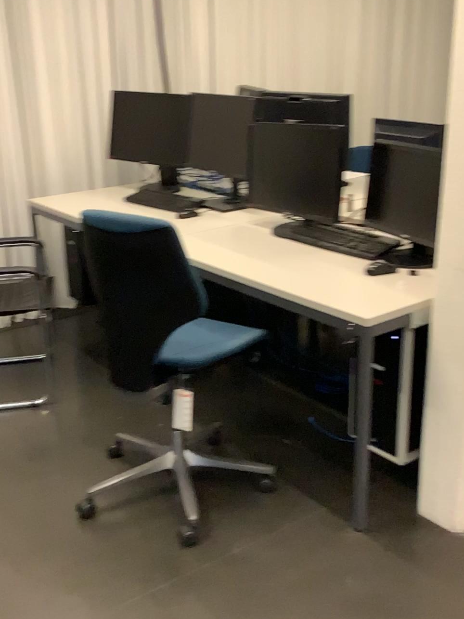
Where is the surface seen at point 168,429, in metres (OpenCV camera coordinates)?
(-0.25, 0.48, 3.06)

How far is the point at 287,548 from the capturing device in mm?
2393

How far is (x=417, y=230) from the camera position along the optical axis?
2.73 m

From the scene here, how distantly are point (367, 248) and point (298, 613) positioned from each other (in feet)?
4.46

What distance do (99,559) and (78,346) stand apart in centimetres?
182

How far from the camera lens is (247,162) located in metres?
3.50

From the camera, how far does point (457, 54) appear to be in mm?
2075

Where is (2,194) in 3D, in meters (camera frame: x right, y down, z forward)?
(-1.25, -0.62, 4.13)

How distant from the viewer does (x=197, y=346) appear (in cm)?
245

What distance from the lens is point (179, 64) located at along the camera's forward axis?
4564mm

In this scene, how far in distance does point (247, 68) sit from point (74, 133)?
3.86 feet

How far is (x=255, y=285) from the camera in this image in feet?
8.65

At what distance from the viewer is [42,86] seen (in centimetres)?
412

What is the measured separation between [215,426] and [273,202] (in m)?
1.02

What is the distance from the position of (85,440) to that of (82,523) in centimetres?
59

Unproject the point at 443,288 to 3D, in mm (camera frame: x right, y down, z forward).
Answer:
(627, -62, 2302)

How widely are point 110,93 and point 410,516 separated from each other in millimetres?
2884

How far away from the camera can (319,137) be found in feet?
9.81
